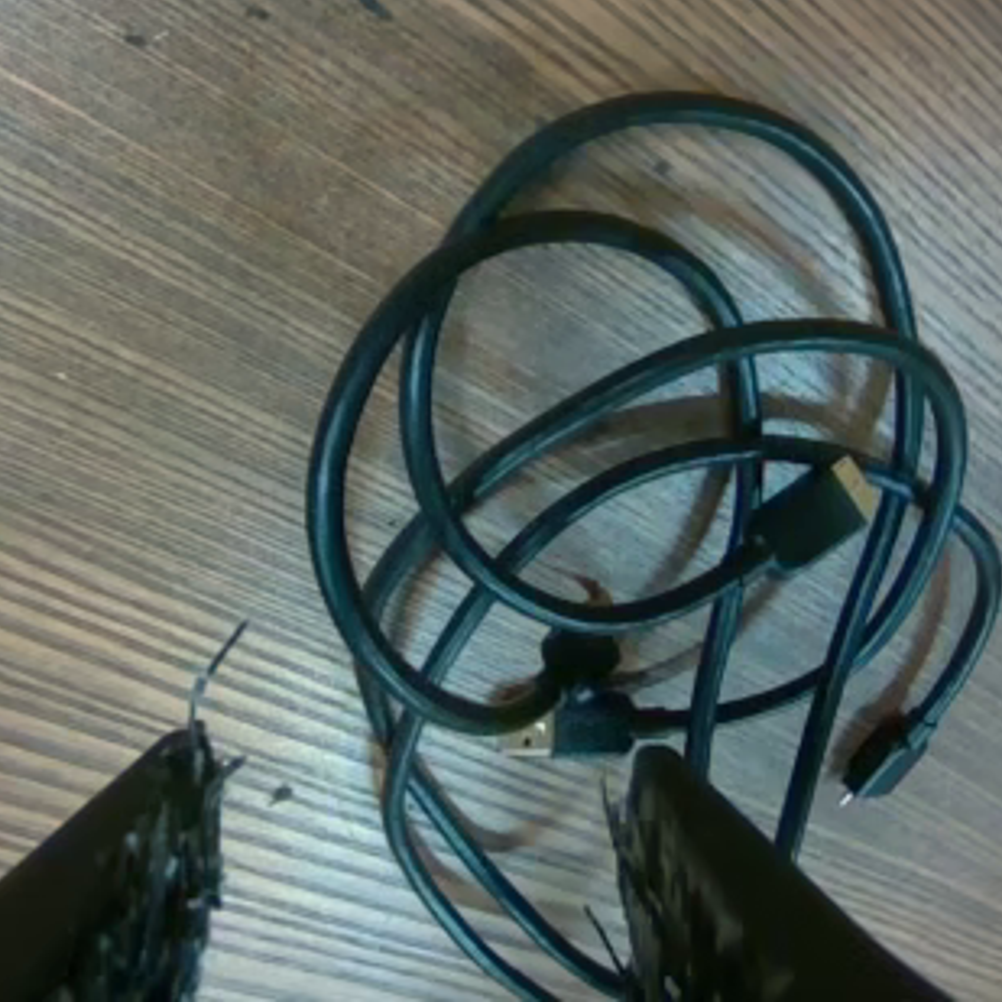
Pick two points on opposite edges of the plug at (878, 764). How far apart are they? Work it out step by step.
Physical size ≈ 3.0 cm
Edges: (846, 802), (916, 721)
Apparent size = √((916 - 846)² + (802 - 721)²) = 107 px
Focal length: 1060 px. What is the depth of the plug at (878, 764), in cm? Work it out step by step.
Distance from the camera = focal length × physical size / apparent size = 1060 × 3.0 / 107 = 29.7 cm
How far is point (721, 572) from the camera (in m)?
0.213
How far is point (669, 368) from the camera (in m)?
0.190
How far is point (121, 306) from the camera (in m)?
0.185
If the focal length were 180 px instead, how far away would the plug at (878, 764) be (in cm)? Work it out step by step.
Distance from the camera = focal length × physical size / apparent size = 180 × 3.0 / 107 = 5.0 cm
